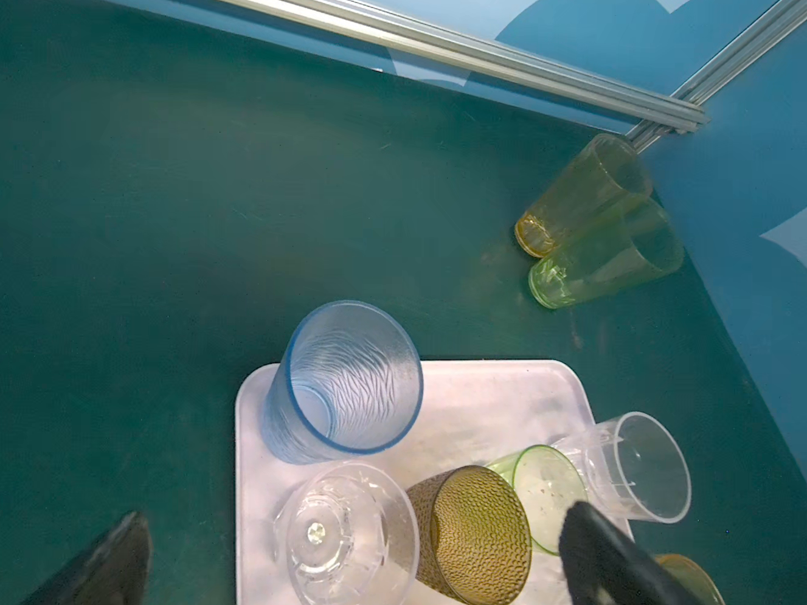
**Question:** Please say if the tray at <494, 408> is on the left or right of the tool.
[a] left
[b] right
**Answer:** [b] right

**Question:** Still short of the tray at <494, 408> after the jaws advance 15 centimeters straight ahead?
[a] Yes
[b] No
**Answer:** [a] Yes

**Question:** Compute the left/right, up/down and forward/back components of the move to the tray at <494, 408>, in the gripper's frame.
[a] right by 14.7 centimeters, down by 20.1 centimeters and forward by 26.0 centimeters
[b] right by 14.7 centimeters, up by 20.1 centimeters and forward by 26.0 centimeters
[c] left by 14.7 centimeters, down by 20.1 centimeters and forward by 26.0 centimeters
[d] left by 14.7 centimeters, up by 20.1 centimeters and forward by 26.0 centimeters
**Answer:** [a] right by 14.7 centimeters, down by 20.1 centimeters and forward by 26.0 centimeters

